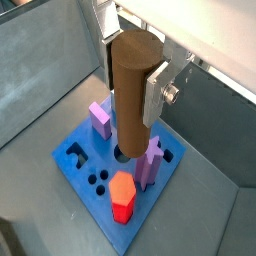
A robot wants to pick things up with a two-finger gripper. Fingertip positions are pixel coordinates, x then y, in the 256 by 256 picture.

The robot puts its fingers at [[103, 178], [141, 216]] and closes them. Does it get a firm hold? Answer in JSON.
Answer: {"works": true}

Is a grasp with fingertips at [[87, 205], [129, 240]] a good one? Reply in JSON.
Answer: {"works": false, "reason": "slips"}

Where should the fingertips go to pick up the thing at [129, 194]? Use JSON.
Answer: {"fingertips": [[103, 196], [141, 197]]}

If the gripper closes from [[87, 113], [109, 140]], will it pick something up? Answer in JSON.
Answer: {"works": true}

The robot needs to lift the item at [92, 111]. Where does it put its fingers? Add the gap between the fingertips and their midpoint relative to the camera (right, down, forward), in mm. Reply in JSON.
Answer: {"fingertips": [[93, 140], [106, 107]], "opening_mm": 77, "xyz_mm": [-59, -8, 375]}

